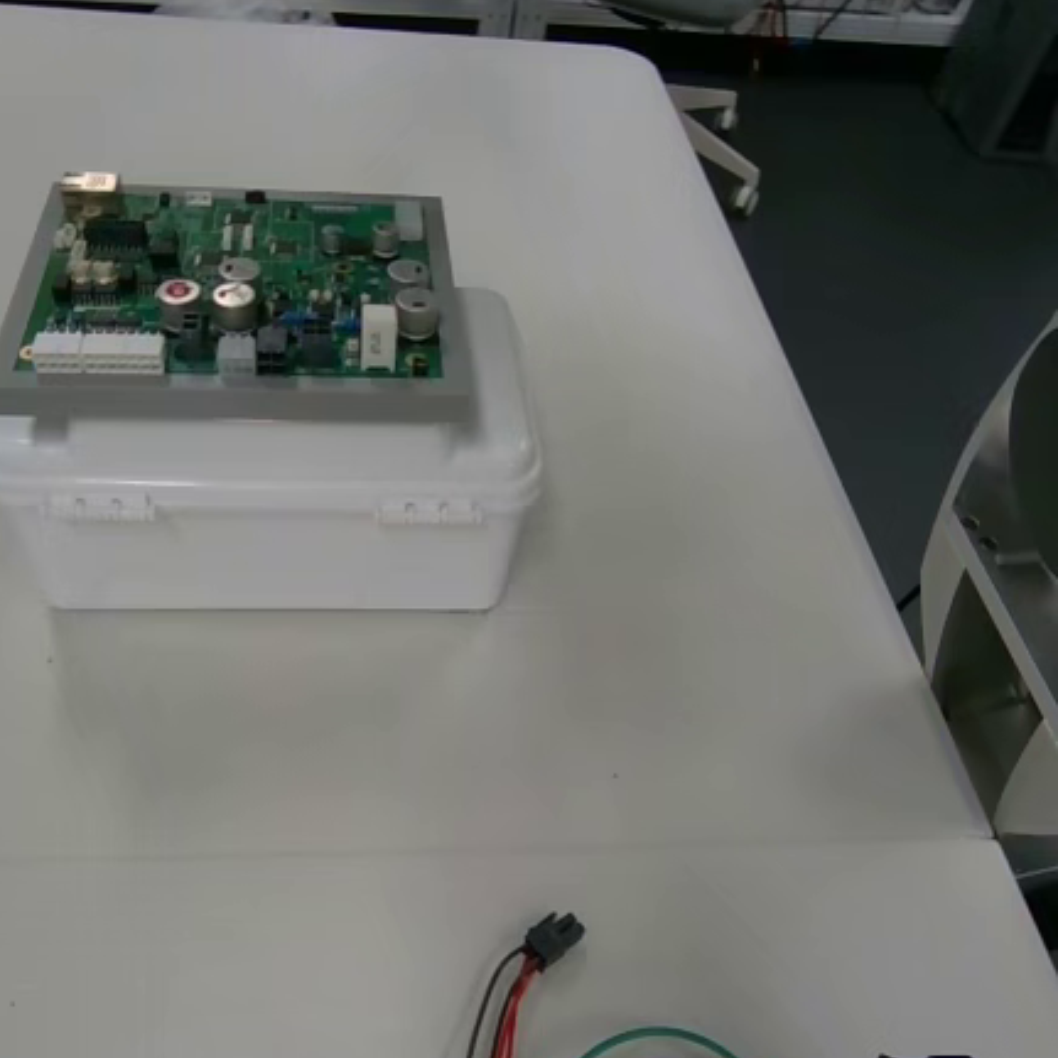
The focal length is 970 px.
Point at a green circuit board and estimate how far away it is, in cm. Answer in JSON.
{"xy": [308, 305], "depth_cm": 42.1}
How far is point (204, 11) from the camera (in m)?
2.397
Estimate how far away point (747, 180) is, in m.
2.119
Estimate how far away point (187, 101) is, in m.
0.854
